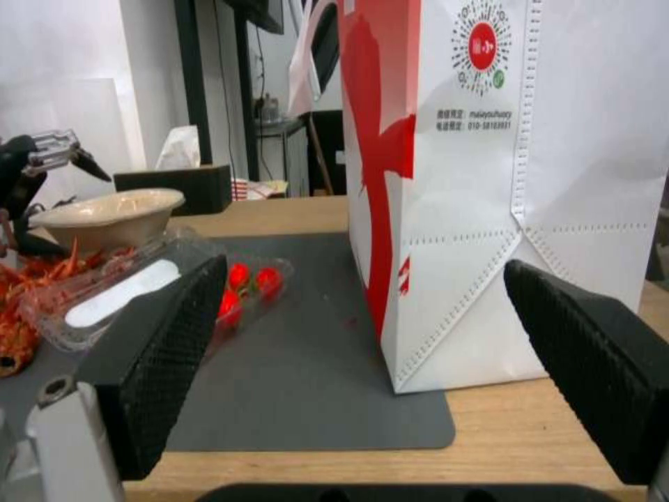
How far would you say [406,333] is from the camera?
256mm

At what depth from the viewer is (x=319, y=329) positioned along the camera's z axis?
358 mm

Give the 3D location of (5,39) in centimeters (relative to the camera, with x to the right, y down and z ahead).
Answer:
(-77.6, -37.3, 78.3)

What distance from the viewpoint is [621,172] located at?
0.241m

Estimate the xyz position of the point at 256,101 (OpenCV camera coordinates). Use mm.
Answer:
(-465, -648, 1930)

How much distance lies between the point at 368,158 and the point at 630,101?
7.25 inches

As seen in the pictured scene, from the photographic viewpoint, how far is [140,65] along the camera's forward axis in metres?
0.819

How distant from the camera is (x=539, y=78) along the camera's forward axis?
0.220 m

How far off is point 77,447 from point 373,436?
0.212 m

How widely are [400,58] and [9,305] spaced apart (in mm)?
457

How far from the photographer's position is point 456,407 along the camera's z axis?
263 mm

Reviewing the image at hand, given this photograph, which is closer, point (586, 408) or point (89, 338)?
point (586, 408)

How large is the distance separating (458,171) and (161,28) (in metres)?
0.955

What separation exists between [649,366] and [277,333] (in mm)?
314

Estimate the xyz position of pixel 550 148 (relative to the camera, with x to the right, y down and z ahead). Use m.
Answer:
(0.148, -0.054, 0.233)

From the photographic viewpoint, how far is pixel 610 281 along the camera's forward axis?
0.260 metres

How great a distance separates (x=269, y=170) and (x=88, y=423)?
188.8 centimetres

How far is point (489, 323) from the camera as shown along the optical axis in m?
0.262

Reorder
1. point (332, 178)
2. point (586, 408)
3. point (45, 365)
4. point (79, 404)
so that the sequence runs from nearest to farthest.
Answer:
point (79, 404) → point (586, 408) → point (45, 365) → point (332, 178)

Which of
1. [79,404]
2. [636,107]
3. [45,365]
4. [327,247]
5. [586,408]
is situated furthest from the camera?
[327,247]

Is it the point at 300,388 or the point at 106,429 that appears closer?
the point at 106,429

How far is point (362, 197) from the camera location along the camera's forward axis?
32.2 centimetres

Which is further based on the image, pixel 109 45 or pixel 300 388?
pixel 109 45
